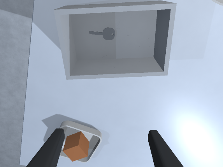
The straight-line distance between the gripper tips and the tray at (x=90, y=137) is 34 cm.
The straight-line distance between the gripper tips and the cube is 30 cm.
